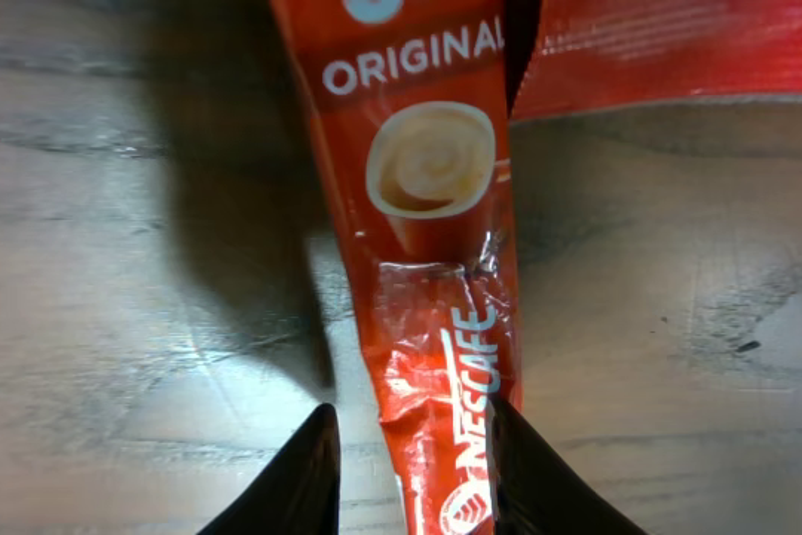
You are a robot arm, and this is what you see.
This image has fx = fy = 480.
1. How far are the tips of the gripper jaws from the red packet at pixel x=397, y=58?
about 2.8 in
